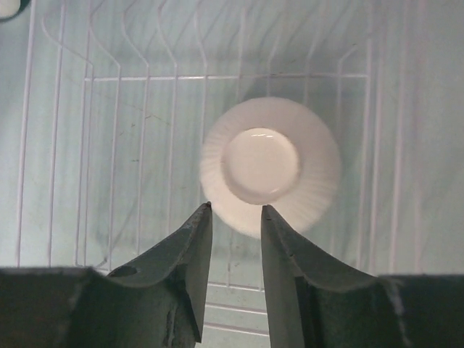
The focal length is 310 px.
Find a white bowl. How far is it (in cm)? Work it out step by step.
Position in the image: (269, 163)
Edge pixels: (201, 175), (338, 157)
Apparent span = √((338 − 201)² + (175 − 157)²) = 138 px
True span ≈ 10.2 cm
Depth = focal length × true span / apparent span = 310 × 10.2 / 138 = 22.9 cm
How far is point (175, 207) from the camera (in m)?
0.319
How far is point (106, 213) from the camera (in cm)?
33.5
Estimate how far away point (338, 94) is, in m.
0.289
